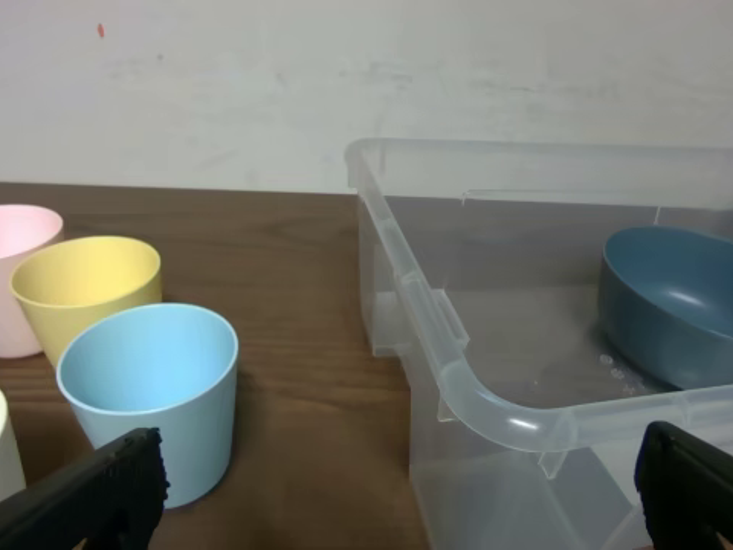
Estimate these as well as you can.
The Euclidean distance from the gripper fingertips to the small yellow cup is 29.3cm.
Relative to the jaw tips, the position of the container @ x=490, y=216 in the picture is higher.
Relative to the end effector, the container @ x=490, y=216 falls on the right.
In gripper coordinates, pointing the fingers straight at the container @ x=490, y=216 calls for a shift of 8.3cm to the right and 6.6cm down.
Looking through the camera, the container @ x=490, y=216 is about 41.7cm away.
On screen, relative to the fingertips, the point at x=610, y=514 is lower.
